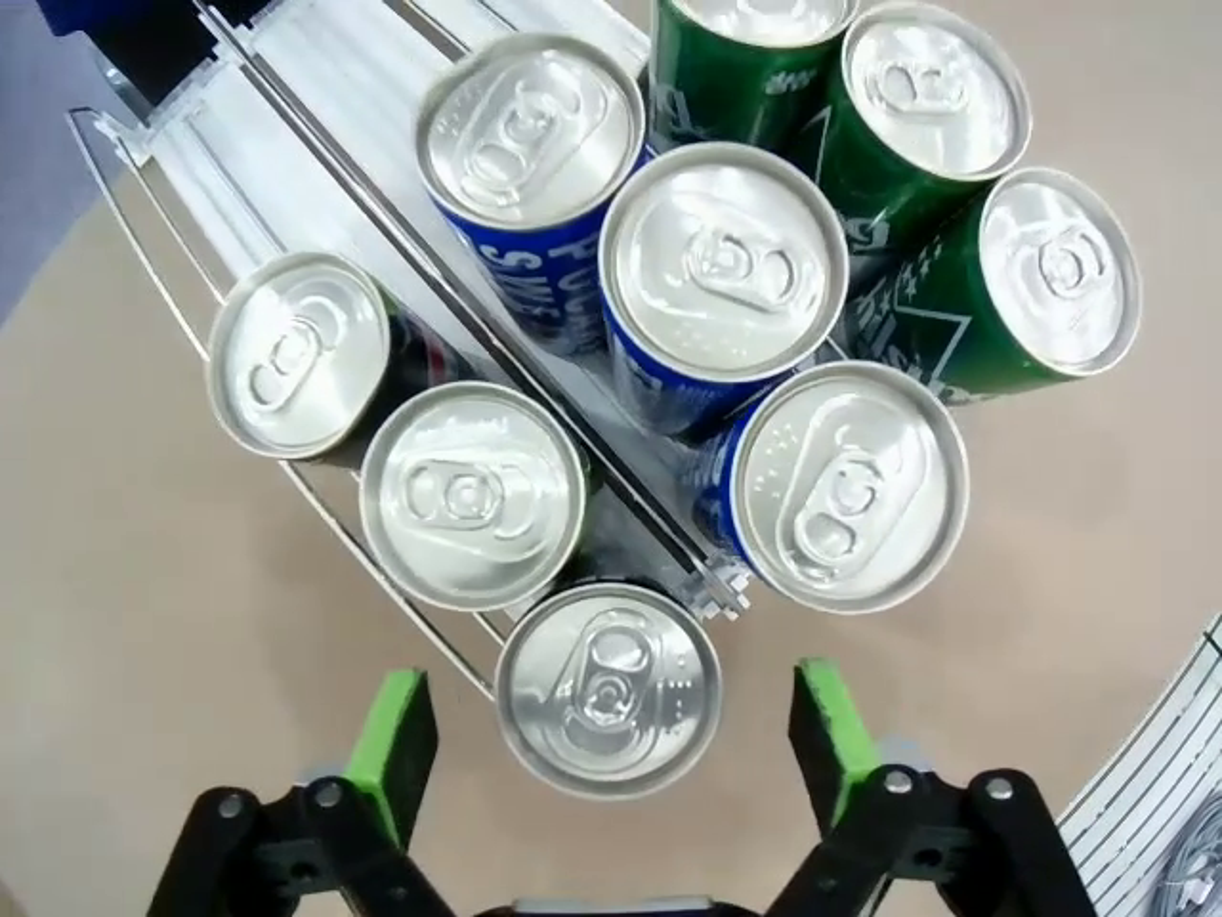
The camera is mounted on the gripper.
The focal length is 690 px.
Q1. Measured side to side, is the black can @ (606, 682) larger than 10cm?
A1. no

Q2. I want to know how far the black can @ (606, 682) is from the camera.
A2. 152mm

